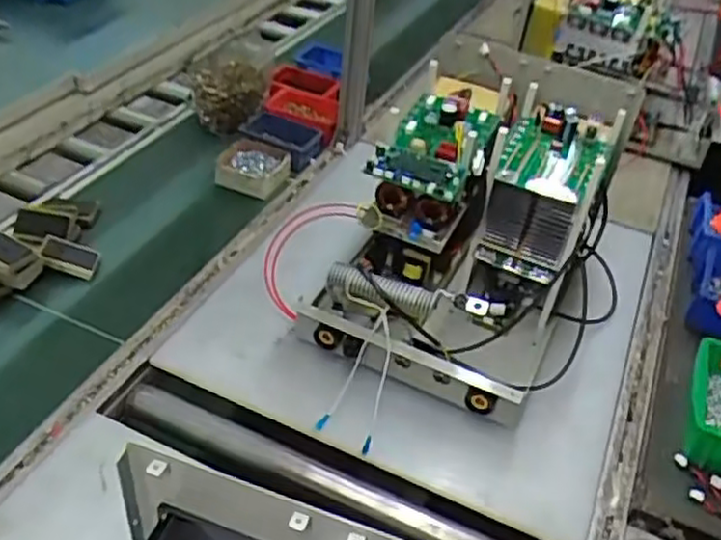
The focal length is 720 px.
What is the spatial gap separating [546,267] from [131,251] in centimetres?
62.0

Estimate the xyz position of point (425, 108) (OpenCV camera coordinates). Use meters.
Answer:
(0.092, -0.229, 1.015)

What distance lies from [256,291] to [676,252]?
752mm

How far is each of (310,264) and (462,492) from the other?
16.70 inches

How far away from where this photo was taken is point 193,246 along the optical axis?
1.153 meters

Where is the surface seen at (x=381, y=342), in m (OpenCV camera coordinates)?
(0.027, 0.094, 0.922)

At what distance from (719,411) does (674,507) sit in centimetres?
17.3

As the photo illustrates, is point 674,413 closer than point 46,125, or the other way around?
point 46,125

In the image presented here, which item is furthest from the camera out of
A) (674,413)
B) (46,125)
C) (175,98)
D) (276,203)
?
(175,98)

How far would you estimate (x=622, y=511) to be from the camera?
873 mm

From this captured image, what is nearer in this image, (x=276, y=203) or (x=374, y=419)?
(x=374, y=419)

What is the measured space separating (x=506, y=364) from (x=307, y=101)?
67.1cm

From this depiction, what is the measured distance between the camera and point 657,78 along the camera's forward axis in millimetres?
1435

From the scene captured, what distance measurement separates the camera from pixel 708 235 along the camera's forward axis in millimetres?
1160

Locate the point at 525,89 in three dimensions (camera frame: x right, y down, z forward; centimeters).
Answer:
(24.9, -27.3, 108.0)

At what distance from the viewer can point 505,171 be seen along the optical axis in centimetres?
94.4

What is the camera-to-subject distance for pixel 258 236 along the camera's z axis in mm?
1161

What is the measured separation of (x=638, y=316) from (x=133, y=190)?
2.700 ft

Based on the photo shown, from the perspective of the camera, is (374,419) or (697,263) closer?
(374,419)

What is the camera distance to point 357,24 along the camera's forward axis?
54.64 inches

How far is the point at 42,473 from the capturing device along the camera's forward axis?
805mm

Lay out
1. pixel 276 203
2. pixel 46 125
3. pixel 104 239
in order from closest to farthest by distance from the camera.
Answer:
pixel 46 125, pixel 104 239, pixel 276 203

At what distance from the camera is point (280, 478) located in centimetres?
88.0
